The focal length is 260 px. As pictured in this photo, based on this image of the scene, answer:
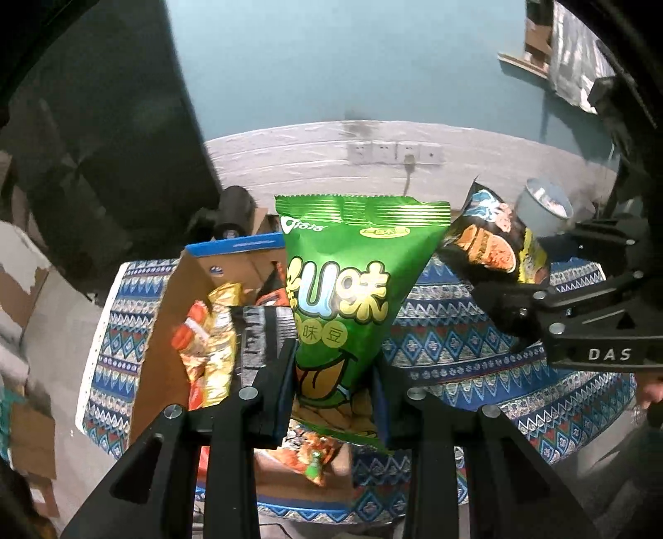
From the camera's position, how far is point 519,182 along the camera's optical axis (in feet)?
2.658

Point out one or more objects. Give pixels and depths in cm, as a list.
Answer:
- cardboard box (166, 315): 27.4 cm
- green snack bag (352, 290): 9.0 cm

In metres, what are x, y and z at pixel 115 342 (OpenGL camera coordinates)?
(-0.420, -0.123, -0.355)

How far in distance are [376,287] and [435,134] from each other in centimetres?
87.0

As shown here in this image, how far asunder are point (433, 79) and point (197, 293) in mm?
847

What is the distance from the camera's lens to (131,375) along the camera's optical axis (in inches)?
12.80

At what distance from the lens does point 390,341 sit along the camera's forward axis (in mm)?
316

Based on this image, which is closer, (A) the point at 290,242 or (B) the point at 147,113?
(A) the point at 290,242

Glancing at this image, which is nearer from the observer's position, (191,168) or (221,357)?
(221,357)

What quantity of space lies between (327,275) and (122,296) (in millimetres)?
535

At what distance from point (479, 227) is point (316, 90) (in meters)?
0.747

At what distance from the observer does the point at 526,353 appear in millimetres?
303

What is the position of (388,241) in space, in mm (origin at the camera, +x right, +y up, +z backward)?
(23, 14, -96)

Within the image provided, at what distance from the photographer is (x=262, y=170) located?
2.799ft

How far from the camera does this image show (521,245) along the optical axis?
0.121 metres

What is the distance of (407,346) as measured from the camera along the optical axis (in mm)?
316

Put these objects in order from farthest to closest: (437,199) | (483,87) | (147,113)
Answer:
(437,199), (483,87), (147,113)

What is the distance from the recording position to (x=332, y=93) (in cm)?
62.7
